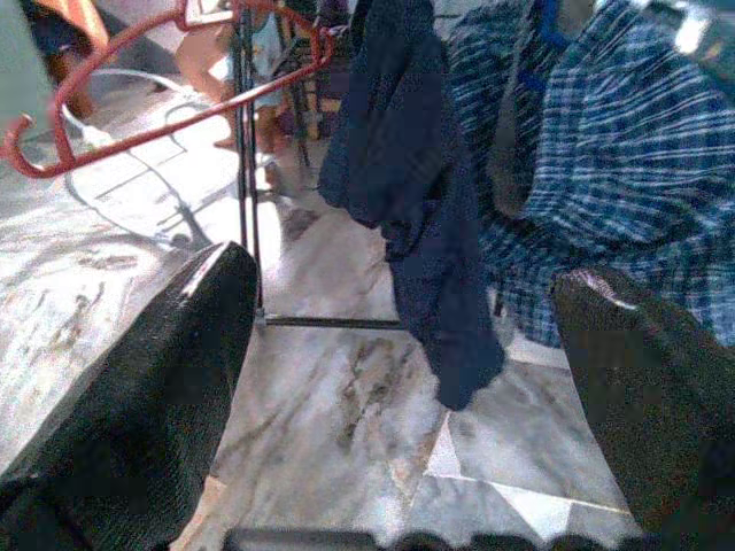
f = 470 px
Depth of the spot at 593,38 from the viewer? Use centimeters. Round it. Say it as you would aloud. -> thirty-eight centimetres
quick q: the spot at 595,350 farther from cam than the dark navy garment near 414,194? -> no
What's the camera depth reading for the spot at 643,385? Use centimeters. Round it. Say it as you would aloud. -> seven centimetres
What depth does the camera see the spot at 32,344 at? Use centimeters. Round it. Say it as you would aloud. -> one hundred four centimetres
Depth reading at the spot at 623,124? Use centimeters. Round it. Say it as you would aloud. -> thirty-eight centimetres
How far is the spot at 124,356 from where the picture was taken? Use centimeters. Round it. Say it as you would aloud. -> six centimetres
